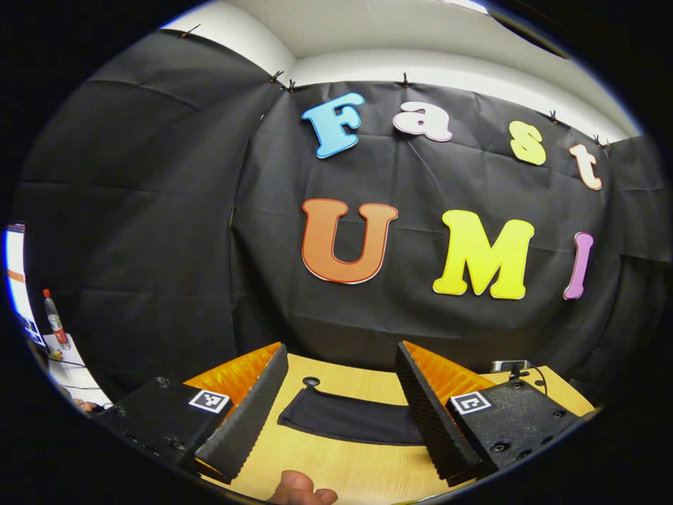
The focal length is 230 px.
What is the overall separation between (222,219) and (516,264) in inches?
38.09

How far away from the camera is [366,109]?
0.70 meters

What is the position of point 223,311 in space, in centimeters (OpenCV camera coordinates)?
(-38.7, 22.4, 67.4)

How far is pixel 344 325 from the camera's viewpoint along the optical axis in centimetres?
66.7

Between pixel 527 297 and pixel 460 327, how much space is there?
0.26m

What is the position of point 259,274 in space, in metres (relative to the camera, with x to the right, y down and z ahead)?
(-0.260, 0.084, 0.722)

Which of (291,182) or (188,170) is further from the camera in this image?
(291,182)

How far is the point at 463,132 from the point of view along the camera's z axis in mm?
592

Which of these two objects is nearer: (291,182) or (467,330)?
(467,330)

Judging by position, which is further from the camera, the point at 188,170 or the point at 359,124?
the point at 359,124

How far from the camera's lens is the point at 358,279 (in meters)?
0.67

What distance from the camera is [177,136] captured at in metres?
0.47

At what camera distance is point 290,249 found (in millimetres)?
719

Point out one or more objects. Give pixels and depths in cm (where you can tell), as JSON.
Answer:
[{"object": "jeans", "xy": [349, 421], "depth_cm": 37.1}, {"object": "cable", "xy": [545, 381]}, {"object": "bottle", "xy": [53, 318]}]

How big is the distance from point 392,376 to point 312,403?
27.1 centimetres

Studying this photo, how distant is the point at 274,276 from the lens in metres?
0.72

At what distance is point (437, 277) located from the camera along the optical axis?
1.986 feet

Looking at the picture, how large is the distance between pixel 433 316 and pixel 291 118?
1.03m
